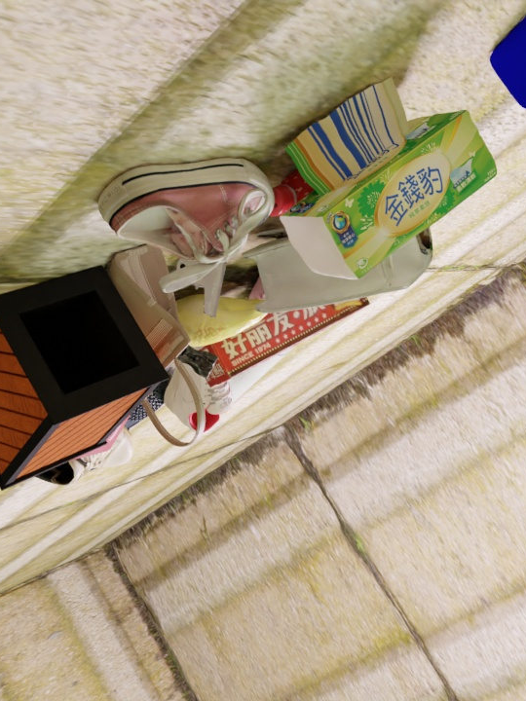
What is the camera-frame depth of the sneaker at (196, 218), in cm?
84.8
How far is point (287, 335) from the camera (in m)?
1.234
